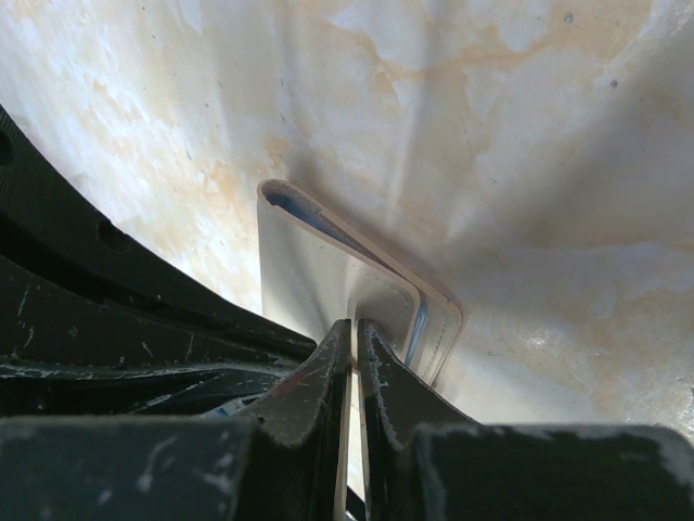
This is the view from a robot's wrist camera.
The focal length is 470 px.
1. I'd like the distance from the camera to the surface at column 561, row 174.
9.3 centimetres
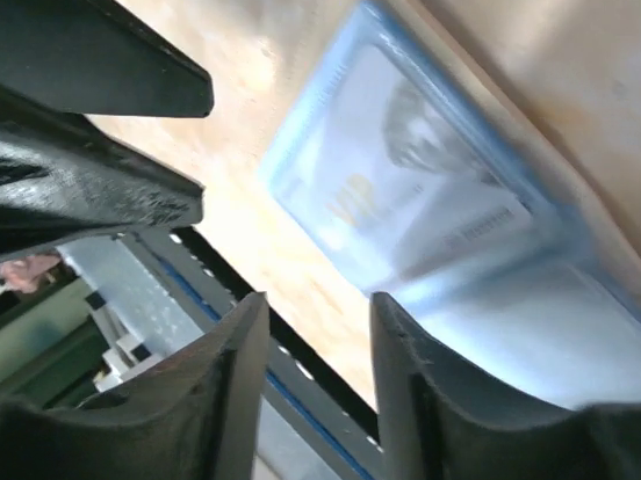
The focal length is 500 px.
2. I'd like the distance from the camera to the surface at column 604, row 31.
8.4 centimetres
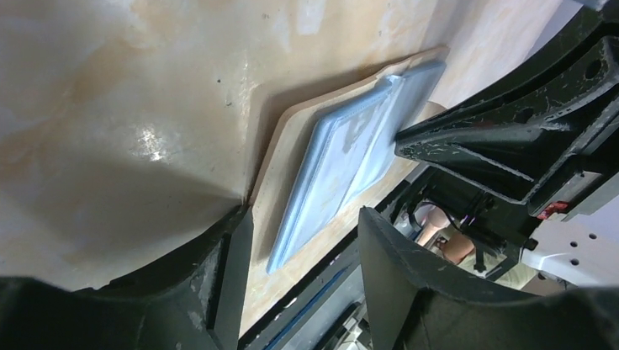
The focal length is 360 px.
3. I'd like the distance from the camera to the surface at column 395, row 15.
15.1 centimetres
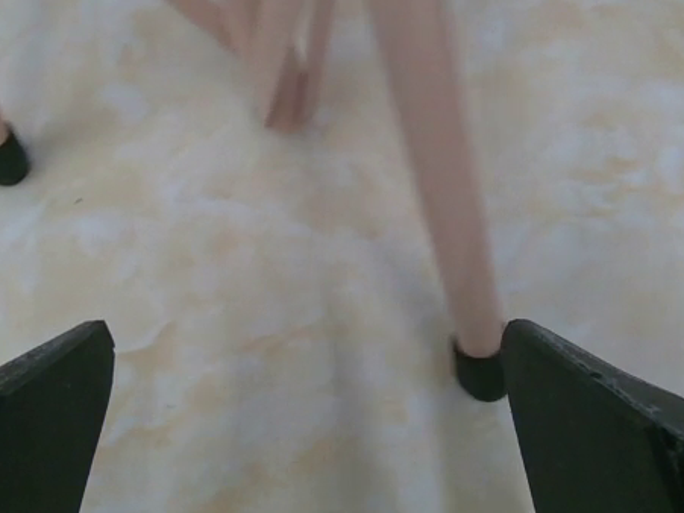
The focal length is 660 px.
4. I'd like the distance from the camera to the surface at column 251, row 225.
23.9 centimetres
